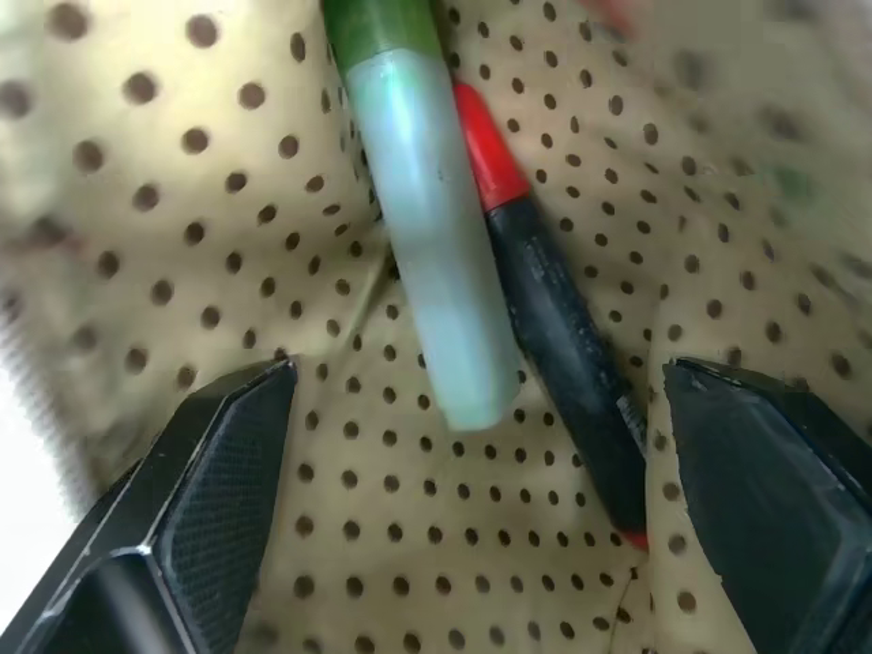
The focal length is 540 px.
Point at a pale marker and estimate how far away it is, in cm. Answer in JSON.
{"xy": [429, 259], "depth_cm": 11.5}
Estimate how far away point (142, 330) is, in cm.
8.2
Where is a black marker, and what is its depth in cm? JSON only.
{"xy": [557, 341], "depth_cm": 11.5}
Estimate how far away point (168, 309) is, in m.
0.085
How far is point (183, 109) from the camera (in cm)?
7.2
